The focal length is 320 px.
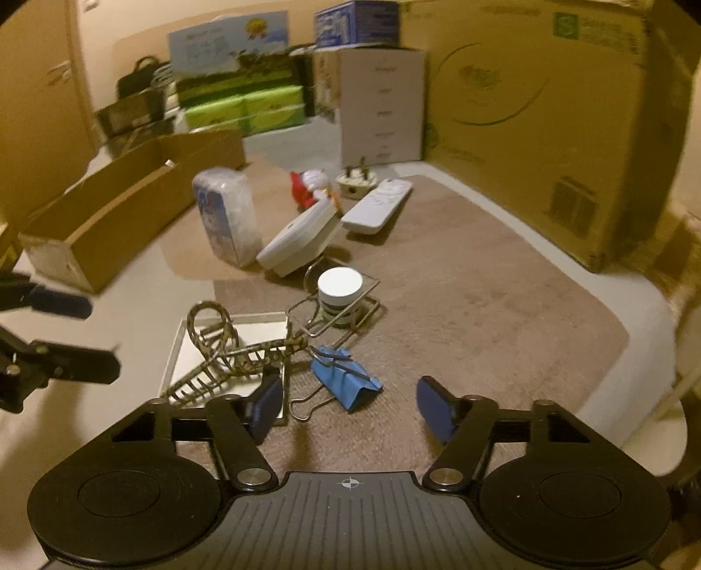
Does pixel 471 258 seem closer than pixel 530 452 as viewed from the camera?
No

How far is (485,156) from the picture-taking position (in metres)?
0.355

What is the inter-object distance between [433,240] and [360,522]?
0.973 ft

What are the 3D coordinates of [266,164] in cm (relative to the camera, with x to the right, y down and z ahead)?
(-13.5, -22.4, 48.5)

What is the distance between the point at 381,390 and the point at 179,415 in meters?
0.138

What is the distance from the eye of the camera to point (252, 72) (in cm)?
58.0

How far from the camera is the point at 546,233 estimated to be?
1.020 feet

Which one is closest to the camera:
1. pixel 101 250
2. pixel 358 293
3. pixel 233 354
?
pixel 233 354

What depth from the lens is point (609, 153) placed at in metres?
0.200

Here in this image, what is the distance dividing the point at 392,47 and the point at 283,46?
0.379 metres

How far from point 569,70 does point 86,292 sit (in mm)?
542

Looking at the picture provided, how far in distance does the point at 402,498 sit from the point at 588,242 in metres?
0.327

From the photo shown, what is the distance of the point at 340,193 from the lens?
0.379 m

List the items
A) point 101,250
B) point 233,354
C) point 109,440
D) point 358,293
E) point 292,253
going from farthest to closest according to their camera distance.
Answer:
point 101,250 > point 292,253 > point 358,293 > point 233,354 > point 109,440

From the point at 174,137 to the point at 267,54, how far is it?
0.976ft

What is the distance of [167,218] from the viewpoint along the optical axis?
355 millimetres

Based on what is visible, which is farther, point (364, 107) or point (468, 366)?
point (364, 107)

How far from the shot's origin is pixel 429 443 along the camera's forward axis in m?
0.168

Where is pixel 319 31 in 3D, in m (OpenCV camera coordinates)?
(-0.065, -0.578, 0.518)

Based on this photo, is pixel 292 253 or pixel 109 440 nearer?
pixel 109 440

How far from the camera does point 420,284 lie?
26.6 cm

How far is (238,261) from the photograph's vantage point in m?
0.282

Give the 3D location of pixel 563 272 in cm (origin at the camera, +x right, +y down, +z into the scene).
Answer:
(21.0, -3.1, 27.2)
